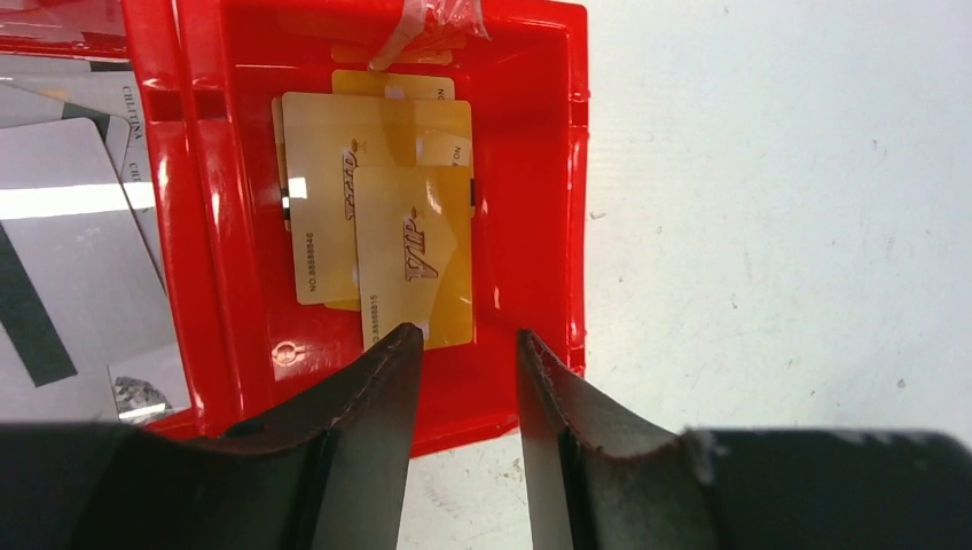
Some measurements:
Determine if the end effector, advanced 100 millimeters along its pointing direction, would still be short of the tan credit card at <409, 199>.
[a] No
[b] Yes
[a]

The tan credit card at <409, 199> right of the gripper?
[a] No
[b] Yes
[a]

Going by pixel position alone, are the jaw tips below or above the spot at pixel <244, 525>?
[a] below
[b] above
[b]

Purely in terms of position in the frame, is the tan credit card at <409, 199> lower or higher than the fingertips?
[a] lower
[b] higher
[b]

